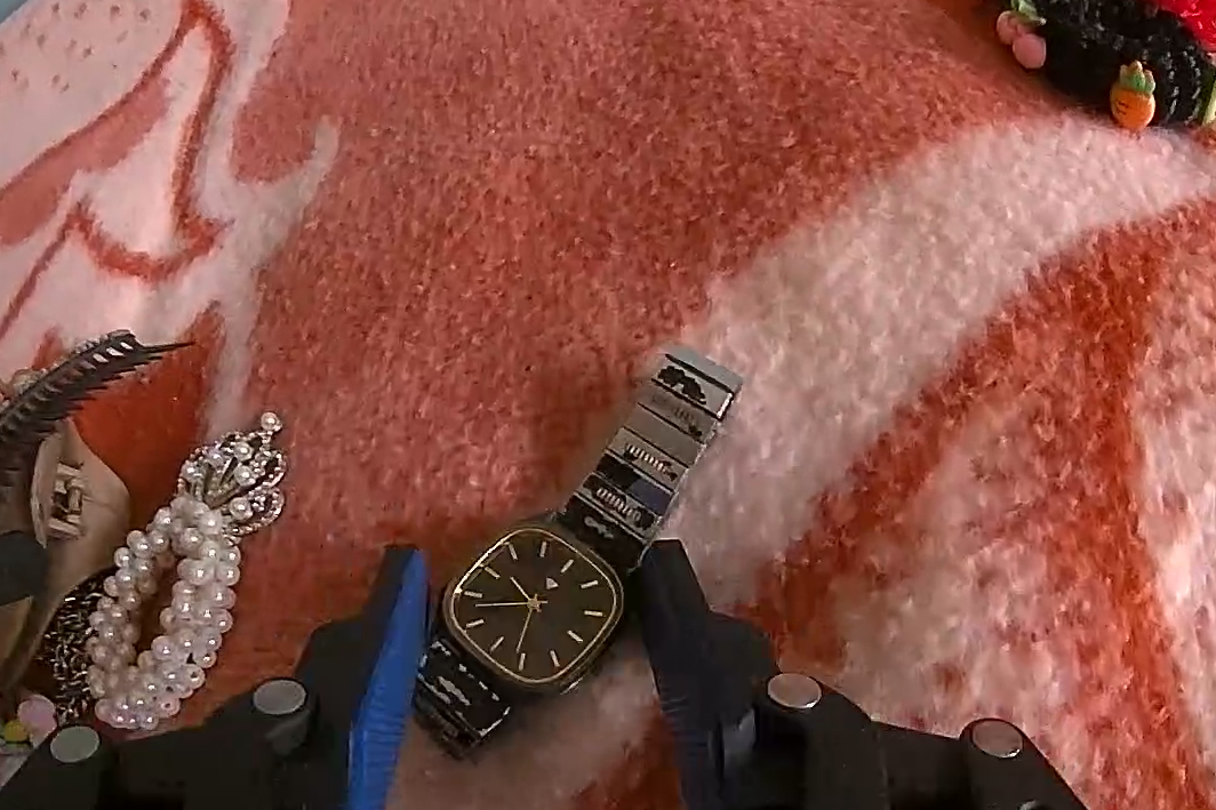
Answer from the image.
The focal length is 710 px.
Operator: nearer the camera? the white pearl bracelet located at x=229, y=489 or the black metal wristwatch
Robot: The black metal wristwatch, I think.
